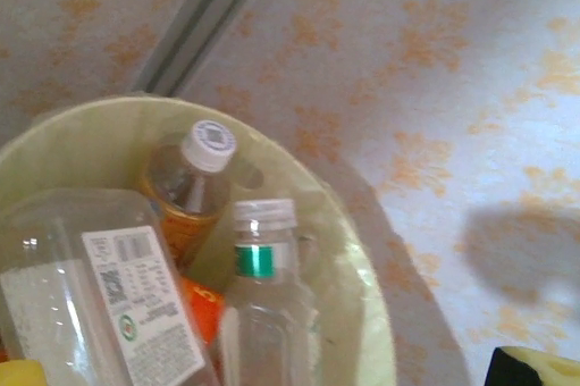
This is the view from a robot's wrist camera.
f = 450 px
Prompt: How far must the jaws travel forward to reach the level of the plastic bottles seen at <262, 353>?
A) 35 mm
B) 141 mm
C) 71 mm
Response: B

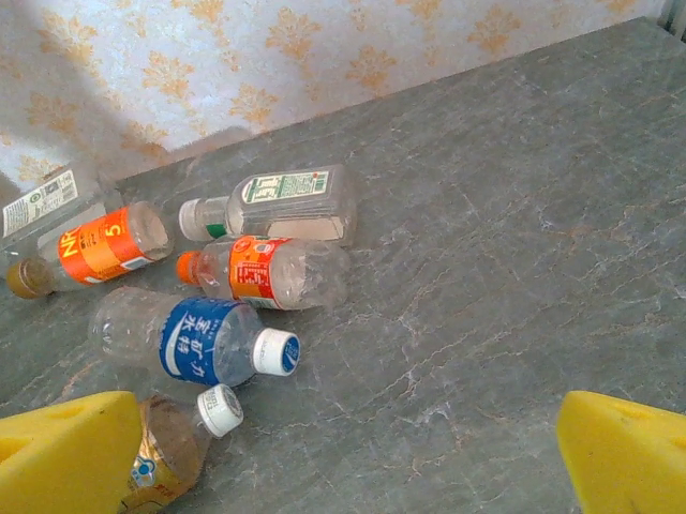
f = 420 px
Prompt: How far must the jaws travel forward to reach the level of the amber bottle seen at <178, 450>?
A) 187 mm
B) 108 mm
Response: B

